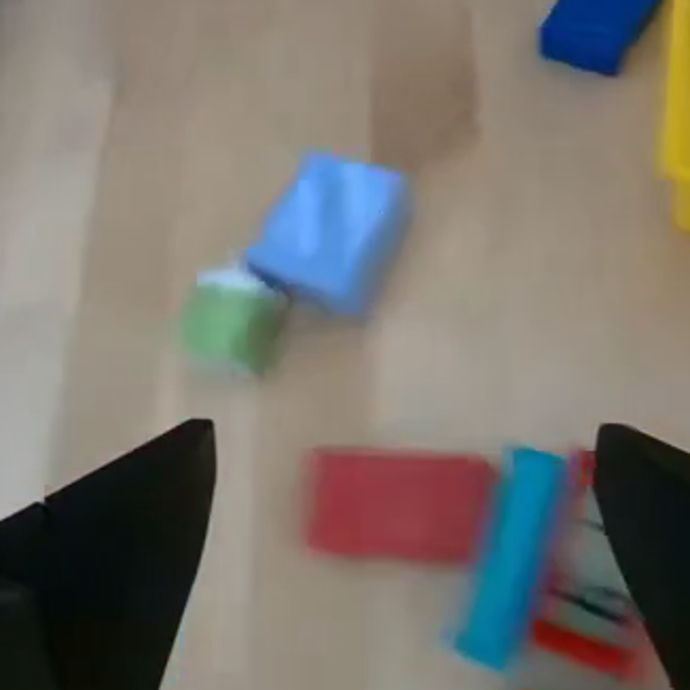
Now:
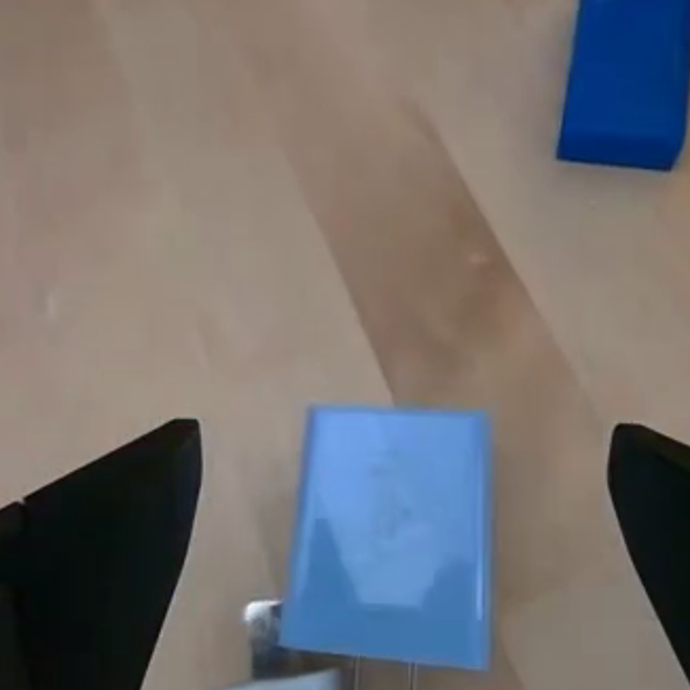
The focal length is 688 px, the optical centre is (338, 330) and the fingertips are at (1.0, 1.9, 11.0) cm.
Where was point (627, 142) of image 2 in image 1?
[586, 49]
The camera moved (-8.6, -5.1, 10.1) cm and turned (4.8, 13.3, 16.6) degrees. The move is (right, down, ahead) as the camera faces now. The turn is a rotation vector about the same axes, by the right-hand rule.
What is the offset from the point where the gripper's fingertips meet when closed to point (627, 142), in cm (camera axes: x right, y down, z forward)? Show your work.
In image 1: (586, 49)
Lens distortion: small
Without the rotation = (586, 49) rotated by (-4.8, -13.3, -16.6) degrees = (339, 91)
Disparity in x = 339 - 627 = -288 px
Pixels from centre = 339 - 338 = 1 px
Depth = (focal length × move right - pixels from centre × move ahead) / disparity = (688 × (-8.6) - 1 × 10.1) / (-288) = (-5916.8 - 10.1) / (-288) = -5926.9 / (-288) = 20.6 cm
Right of the camera = (x - centre x) × depth / focal length = (627 - 338) × 20.6 / 688 = 8.7 cm
Down from the camera = (y - centre y) × depth / focal length = (142 - 330) × 20.6 / 688 = -5.6 cm
Offset = (right, down, depth) - fingertips = (8.7, -5.6, 20.6) - (1.0, 1.9, 11.0) = (7.7, -7.5, 9.6) cm
Between the fingers? no
